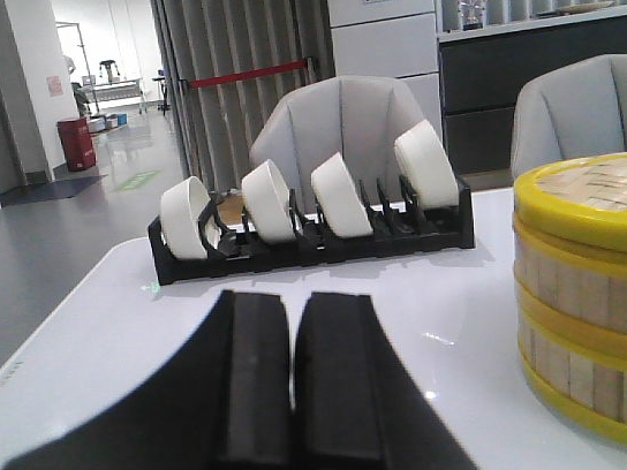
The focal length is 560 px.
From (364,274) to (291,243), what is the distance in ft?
0.371

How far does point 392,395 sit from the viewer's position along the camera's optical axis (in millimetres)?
96

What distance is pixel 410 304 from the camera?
59.1 cm

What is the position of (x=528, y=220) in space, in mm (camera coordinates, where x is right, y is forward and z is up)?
(150, 401, 10)

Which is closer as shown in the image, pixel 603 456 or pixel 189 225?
pixel 603 456

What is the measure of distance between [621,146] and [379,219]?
1.912ft

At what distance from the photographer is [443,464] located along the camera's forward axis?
0.265 ft

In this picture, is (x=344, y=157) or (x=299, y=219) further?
(x=344, y=157)

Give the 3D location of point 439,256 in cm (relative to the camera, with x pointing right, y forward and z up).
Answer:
(15.4, 69.9, -2.6)

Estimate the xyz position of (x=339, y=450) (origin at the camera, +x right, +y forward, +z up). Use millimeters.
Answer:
(4, 84, -31)

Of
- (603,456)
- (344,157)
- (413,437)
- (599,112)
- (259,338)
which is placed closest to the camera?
(413,437)

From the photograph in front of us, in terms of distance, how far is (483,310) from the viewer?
1.841 feet

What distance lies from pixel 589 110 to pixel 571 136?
0.064 meters

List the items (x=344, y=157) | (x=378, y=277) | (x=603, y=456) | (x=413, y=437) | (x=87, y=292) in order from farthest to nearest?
1. (x=344, y=157)
2. (x=87, y=292)
3. (x=378, y=277)
4. (x=603, y=456)
5. (x=413, y=437)

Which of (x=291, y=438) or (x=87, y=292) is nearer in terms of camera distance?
(x=291, y=438)

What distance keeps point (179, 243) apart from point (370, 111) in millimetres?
933

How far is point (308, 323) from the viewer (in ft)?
0.395

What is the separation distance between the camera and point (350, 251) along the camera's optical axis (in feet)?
2.336

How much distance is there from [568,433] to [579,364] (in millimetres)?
48

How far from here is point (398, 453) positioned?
0.083 m

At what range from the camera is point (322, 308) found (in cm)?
12.5

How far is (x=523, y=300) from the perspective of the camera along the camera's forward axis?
1.410 ft

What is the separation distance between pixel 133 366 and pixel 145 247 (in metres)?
0.370
